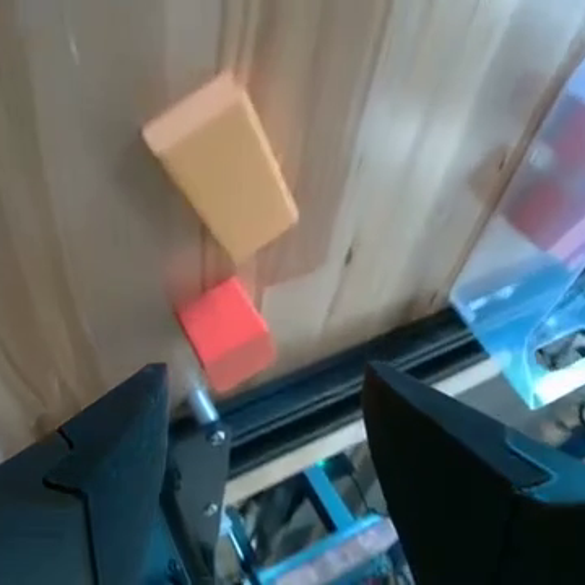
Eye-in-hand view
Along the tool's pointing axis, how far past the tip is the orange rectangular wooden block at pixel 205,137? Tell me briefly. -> Around 61 millimeters to go.
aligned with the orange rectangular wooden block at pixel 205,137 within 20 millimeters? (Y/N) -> N.
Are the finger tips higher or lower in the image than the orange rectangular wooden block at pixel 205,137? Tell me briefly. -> In the image, the finger tips appear lower than the orange rectangular wooden block at pixel 205,137.
